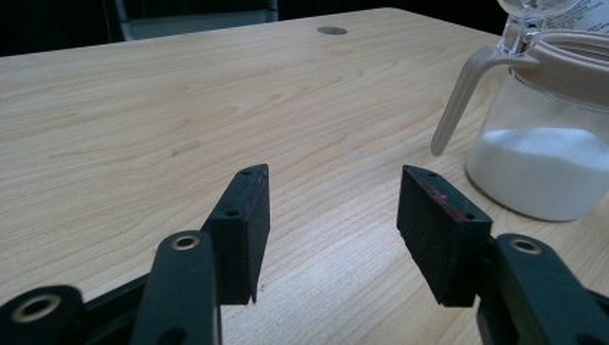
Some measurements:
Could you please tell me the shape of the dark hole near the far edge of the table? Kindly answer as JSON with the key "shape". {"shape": "round"}
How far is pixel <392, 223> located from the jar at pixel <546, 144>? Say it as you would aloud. four inches
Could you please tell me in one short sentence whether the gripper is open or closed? The gripper is open.
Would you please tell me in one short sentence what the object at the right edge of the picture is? It is a clear jar with a handle, partly filled with a white substance.
